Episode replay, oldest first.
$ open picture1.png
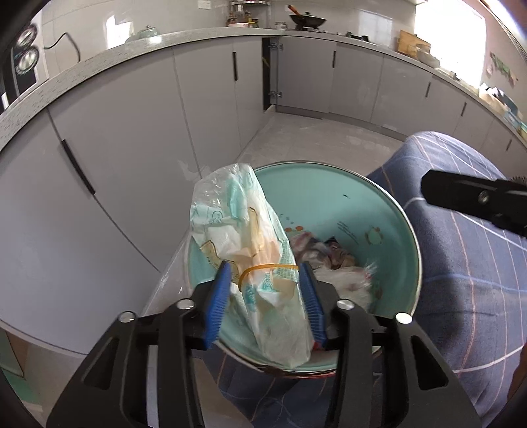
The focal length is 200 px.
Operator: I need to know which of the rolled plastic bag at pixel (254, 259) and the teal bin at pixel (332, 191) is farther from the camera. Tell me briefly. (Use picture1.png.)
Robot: I think the teal bin.
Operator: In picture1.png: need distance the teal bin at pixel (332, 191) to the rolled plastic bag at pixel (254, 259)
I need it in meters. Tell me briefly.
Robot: The distance is about 0.161 m.
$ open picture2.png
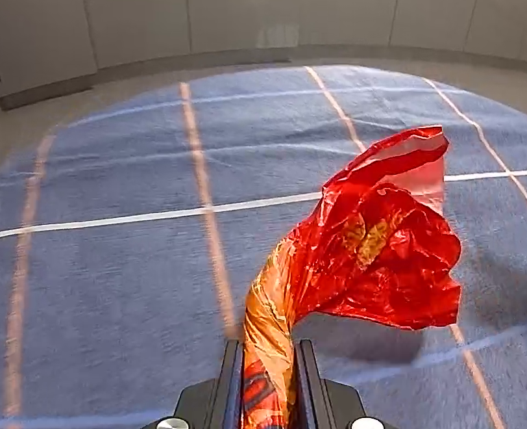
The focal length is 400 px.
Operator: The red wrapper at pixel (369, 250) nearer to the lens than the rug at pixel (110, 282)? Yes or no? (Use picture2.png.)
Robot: yes
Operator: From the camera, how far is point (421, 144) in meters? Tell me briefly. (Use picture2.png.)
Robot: It's 0.133 m away.
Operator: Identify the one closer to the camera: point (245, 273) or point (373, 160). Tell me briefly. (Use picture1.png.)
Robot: That would be point (245, 273).
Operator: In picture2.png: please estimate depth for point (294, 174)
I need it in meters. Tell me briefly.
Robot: Maybe 0.204 m.
